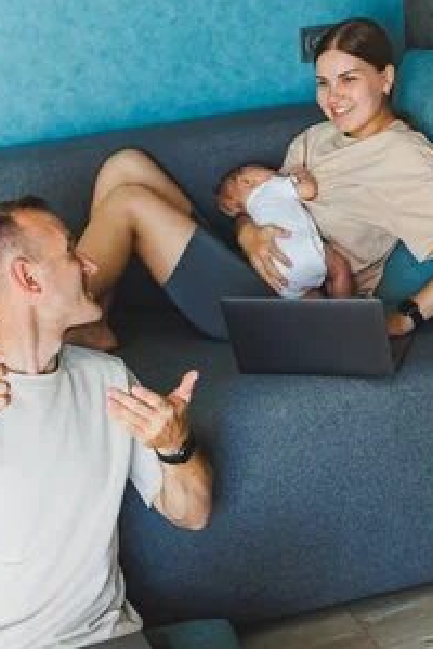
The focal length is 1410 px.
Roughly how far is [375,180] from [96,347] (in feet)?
2.05

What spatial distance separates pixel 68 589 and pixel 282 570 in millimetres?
552

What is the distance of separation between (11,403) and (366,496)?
2.44 ft

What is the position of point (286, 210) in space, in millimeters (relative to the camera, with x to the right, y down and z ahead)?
(140, -226, 2828)

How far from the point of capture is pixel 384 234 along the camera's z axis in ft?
9.09

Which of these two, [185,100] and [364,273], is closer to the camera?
[364,273]

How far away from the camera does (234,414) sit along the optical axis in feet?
7.92

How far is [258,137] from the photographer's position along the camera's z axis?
309cm

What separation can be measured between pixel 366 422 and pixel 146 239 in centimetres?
63

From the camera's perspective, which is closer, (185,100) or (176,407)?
(176,407)

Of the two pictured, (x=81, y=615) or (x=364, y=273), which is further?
(x=364, y=273)

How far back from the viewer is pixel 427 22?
3.31 metres

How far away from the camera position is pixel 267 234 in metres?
2.81

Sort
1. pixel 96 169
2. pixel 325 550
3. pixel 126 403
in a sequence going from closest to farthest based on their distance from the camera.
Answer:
pixel 126 403
pixel 325 550
pixel 96 169

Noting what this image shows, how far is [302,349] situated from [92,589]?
0.63 meters

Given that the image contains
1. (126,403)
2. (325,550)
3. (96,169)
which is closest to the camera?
(126,403)

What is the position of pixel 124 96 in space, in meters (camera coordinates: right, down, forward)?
(-0.21, -0.53, 3.29)

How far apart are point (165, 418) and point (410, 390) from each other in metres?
0.64

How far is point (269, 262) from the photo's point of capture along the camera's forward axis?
277 centimetres

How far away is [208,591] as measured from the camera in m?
2.44

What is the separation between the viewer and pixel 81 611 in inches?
80.5

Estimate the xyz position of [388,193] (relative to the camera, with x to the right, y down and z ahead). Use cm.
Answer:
(33, -25, 272)

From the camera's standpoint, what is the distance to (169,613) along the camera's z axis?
244cm
